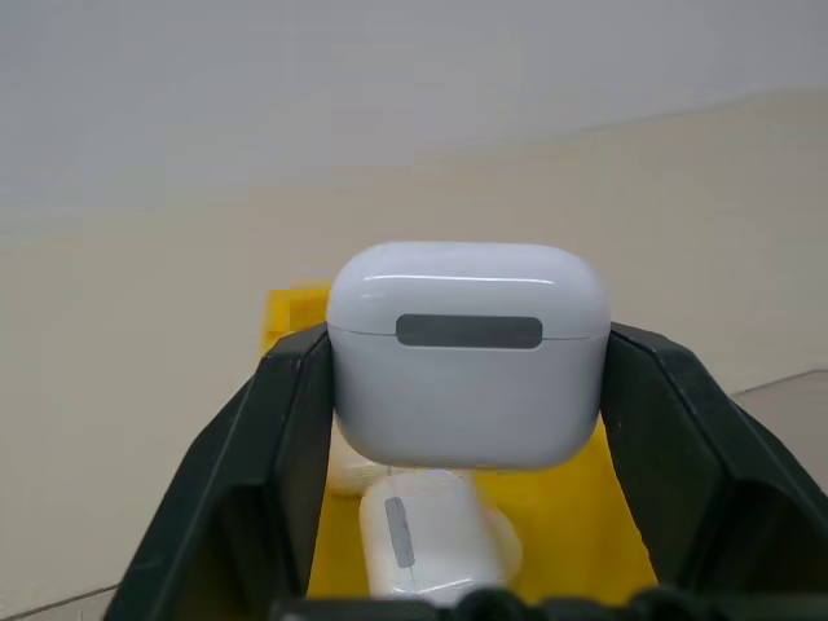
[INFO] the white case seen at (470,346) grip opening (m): 0.046
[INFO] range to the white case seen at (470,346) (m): 0.085
